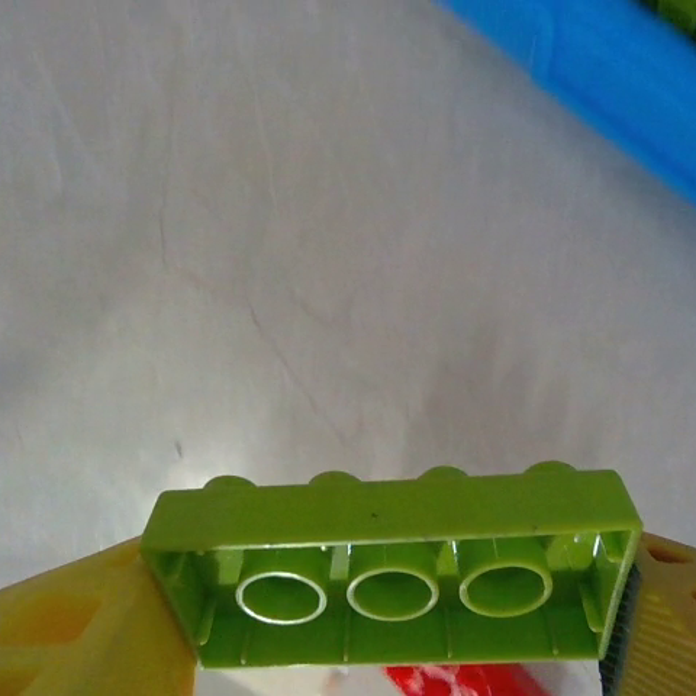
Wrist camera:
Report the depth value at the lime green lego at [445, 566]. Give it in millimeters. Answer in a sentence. From the viewpoint of this photo, the lime green lego at [445, 566] is 83 mm away.
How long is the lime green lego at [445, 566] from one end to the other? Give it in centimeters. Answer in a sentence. In real life, the lime green lego at [445, 566] is about 6.6 cm long.
